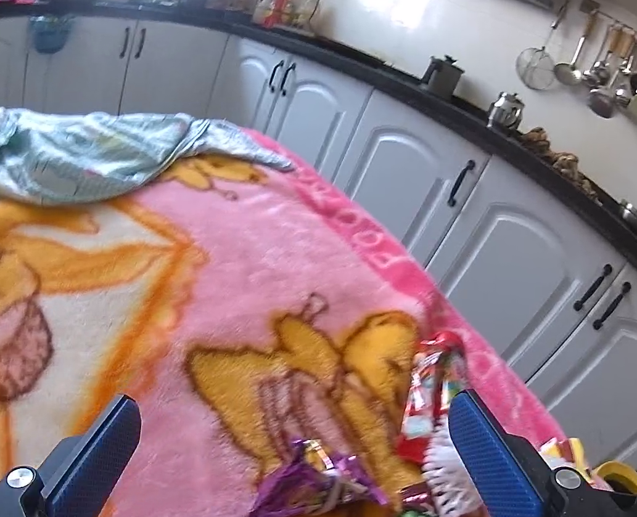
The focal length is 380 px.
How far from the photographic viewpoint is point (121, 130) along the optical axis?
0.412 m

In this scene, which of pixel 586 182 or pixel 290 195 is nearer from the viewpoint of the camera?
pixel 290 195

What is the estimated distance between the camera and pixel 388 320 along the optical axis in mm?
323

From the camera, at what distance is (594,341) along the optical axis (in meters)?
0.661

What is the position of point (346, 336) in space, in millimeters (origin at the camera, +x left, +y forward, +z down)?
(-23, 299, 62)

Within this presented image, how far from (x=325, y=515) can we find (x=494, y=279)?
0.790 m

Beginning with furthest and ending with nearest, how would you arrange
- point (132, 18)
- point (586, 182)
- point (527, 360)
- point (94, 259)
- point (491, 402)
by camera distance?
1. point (132, 18)
2. point (586, 182)
3. point (527, 360)
4. point (491, 402)
5. point (94, 259)

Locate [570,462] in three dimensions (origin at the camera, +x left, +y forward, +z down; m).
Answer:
(-0.217, 0.232, 0.161)

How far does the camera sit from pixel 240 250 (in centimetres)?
33.7

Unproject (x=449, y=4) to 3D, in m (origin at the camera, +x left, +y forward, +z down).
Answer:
(-0.571, 1.287, -1.092)

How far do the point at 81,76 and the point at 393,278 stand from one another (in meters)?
1.389

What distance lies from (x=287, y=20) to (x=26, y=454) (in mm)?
2041

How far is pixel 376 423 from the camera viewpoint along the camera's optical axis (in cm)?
22.8

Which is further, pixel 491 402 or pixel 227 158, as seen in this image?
pixel 227 158

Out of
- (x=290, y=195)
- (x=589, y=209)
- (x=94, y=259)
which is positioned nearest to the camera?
(x=94, y=259)

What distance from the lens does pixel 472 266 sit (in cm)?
87.7

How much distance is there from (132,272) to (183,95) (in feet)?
4.827

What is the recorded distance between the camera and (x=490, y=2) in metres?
1.157

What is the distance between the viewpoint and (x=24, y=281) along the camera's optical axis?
0.686 feet

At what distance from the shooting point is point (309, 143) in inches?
47.62

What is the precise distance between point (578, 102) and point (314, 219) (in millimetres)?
1211

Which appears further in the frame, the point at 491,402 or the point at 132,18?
the point at 132,18

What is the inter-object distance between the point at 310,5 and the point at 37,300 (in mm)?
2028
